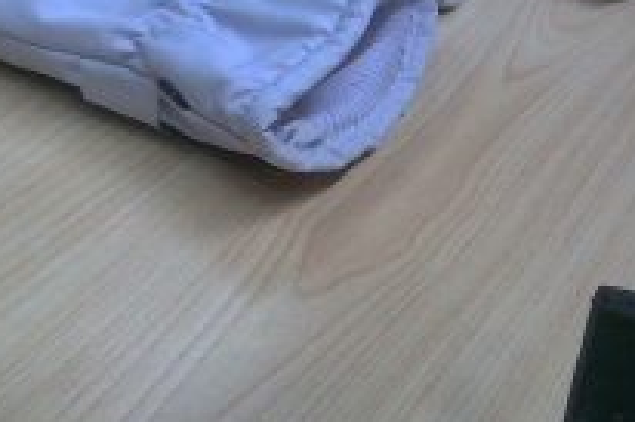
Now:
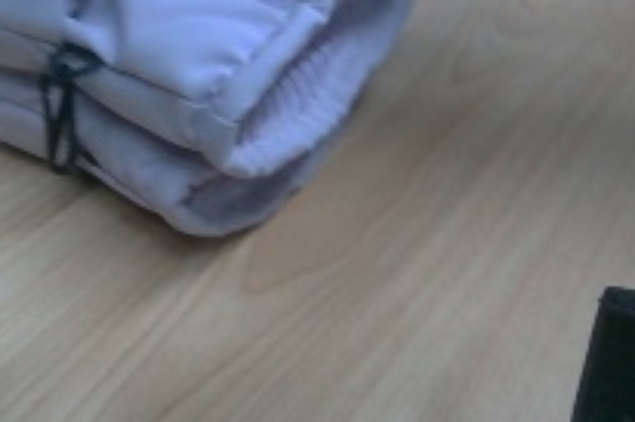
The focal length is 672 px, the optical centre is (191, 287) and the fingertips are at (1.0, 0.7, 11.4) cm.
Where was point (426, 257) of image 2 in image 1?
[484, 259]
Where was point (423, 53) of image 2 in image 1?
[475, 51]
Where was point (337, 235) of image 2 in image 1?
[391, 236]
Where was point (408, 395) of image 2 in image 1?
[466, 400]
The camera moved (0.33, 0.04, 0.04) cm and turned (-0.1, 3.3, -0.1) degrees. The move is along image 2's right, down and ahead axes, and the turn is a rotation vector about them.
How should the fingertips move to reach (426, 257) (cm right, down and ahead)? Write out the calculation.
In image 1: (484, 259)
Lens distortion: small
With the camera's turn undone = (484, 259) rotated by (0.1, -3.3, 0.1) degrees = (439, 259)
Shift in x = 439 − 426 = 13 px
Pixels from centre = 439 − 191 = 248 px
Depth = (focal length × move right − pixels from centre × move ahead) / shift = (672 × 0.33 − 248 × 0.04) / 13 = (221.76 − 9.92) / 13 = 211.84 / 13 = 16.3 cm
Right of the camera = (x − centre x) × depth / focal length = (426 − 191) × 16.3 / 672 = 5.7 cm
Down from the camera = (y − centre y) × depth / focal length = (257 − 287) × 16.3 / 672 = -0.7 cm
From the fingertips = (right, down, depth) − fingertips = (5.7, -0.7, 16.3) − (1.0, 0.7, 11.4) = (4.7, -1.4, 4.9) cm
Is that point where the fingertips would close? no
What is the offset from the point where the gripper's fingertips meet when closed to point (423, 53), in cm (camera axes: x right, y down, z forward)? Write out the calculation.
In image 1: (475, 51)
Lens distortion: small
With the camera's turn undone = (475, 51) rotated by (0.1, -3.3, 0.1) degrees = (431, 55)
Shift in x = 431 − 423 = 8 px, too small to triangulate
Depth by eye ≈ 24.3 cm
Right of the camera = (x − centre x) × depth / focal length = (423 − 191) × 24.3 / 672 = 8.4 cm
Down from the camera = (y − centre y) × depth / focal length = (53 − 287) × 24.3 / 672 = -8.5 cm
From the fingertips = (right, down, depth) − fingertips = (8.4, -8.5, 24.3) − (1.0, 0.7, 11.4) = (7.4, -9.2, 12.9) cm
Is that point where the fingertips would close? no
